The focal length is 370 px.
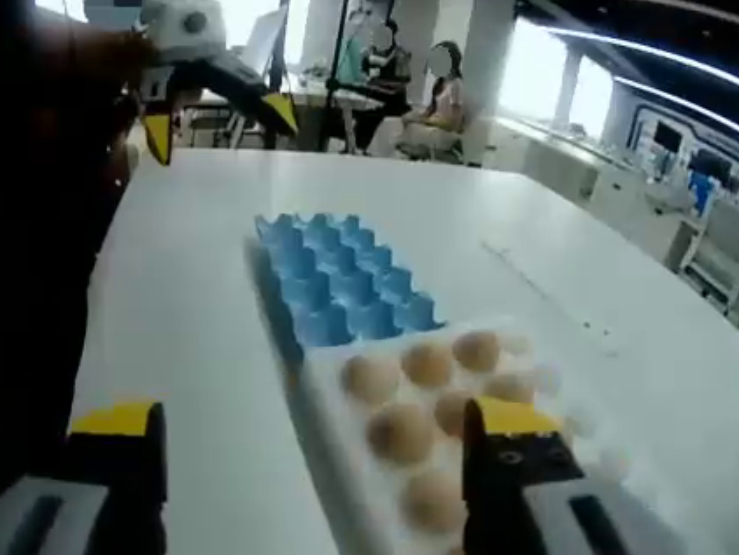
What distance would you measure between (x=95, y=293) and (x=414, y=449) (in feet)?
1.061

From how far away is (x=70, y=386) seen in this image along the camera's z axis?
20.6 centimetres

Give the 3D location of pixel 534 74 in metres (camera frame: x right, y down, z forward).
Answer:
(2.452, -2.721, 4.245)

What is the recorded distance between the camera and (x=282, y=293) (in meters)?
0.329

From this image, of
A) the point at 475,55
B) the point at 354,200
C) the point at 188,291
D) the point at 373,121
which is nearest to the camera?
the point at 188,291

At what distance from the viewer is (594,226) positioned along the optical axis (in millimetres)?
855

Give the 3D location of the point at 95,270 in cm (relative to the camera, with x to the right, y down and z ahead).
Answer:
(-29.6, 0.1, 32.2)

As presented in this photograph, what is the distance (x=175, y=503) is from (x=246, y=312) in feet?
0.649

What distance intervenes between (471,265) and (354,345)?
0.294 metres

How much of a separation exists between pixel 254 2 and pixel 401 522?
444.9cm

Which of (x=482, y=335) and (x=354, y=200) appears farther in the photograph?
(x=354, y=200)

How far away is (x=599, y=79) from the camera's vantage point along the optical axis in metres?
4.349

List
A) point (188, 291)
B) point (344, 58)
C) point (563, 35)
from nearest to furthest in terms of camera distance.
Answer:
point (188, 291), point (344, 58), point (563, 35)

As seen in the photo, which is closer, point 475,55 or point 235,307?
point 235,307

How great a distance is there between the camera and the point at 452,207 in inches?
28.37

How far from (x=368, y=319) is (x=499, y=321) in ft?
0.457

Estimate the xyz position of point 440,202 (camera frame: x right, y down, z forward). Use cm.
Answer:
(14.6, -14.9, 72.8)

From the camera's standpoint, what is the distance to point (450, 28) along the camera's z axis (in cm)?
364.1

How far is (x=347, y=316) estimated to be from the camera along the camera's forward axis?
0.320 metres

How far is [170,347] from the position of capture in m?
0.275

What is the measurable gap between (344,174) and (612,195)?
2.386m

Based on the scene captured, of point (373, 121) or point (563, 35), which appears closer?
point (373, 121)

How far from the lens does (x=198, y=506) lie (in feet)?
0.581
